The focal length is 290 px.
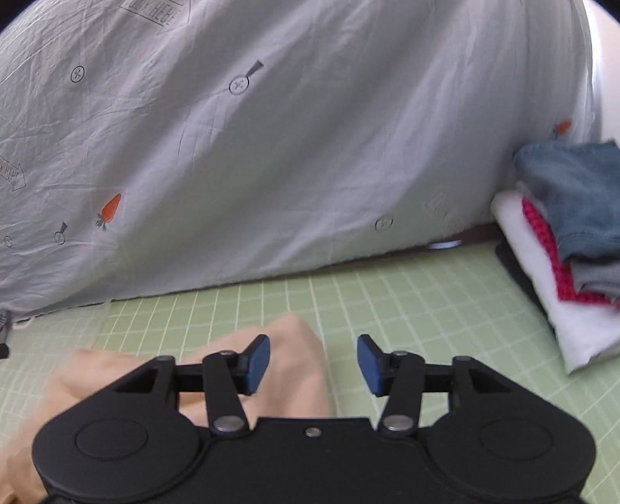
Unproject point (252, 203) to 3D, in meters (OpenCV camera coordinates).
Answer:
(-0.094, -0.092, 0.405)

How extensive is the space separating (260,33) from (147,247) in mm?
354

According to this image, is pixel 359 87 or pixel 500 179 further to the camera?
pixel 500 179

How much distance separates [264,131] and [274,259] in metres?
0.19

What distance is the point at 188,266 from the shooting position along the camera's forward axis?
442 millimetres

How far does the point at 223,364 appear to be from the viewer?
83mm

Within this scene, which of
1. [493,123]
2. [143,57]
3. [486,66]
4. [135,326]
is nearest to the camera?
[143,57]

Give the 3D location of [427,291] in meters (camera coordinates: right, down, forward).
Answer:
(0.167, 0.037, 0.414)

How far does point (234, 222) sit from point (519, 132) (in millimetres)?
495

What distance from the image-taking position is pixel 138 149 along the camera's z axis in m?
0.33

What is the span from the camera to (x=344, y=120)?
351 millimetres

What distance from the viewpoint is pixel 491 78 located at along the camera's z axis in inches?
11.60

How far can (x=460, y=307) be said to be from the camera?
37.8 centimetres

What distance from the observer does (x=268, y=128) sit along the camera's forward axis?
0.34 metres

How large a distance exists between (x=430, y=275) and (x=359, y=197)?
0.17 m

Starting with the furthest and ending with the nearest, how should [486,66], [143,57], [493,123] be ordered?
[493,123] → [486,66] → [143,57]

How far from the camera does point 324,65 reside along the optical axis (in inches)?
11.65

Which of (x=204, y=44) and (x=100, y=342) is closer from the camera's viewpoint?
(x=204, y=44)

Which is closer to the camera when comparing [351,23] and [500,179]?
[351,23]

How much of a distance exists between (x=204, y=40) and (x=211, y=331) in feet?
1.29

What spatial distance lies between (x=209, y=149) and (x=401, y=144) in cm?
25.7

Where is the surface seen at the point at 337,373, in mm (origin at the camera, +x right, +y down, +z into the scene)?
(23, 121, 312)

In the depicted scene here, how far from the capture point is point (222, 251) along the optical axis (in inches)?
17.25
